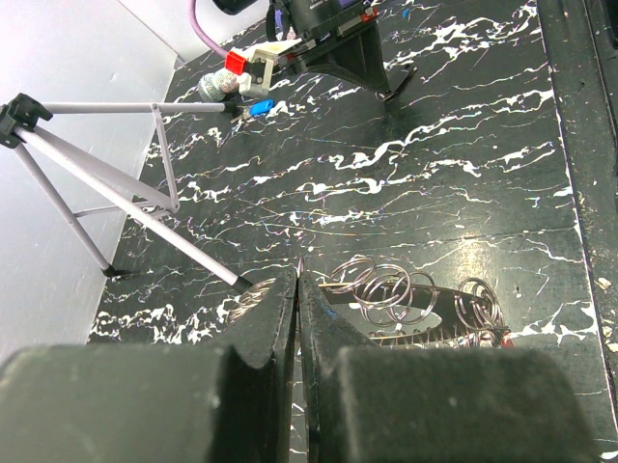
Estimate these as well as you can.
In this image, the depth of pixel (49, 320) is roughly 609 mm.
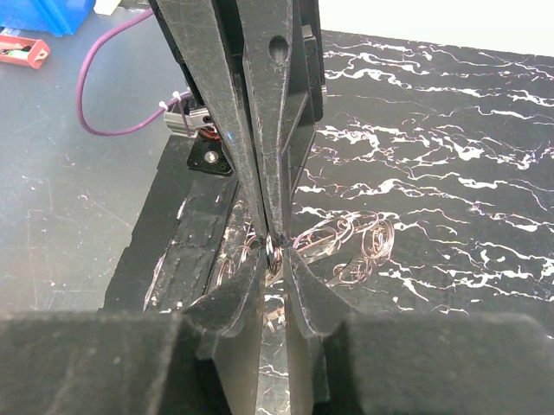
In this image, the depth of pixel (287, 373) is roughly 374 mm.
